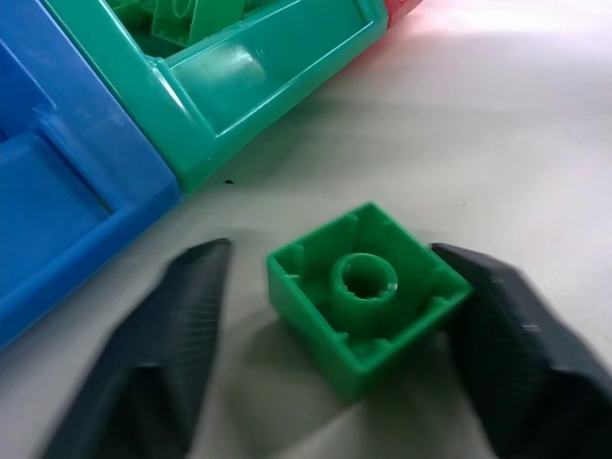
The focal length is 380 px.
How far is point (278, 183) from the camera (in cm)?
13.0
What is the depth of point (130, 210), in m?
0.080
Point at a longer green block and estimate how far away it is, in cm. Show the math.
Location: (356, 272)
Endpoints: (299, 338), (418, 242)
Size in pixels = sqrt((418 - 299)^2 + (338 - 242)^2) = 153 px
True size: about 3.6 cm
Distance = focal length * true size / size in pixels = 380 * 3.6 / 153 = 8.9 cm
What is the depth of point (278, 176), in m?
0.132
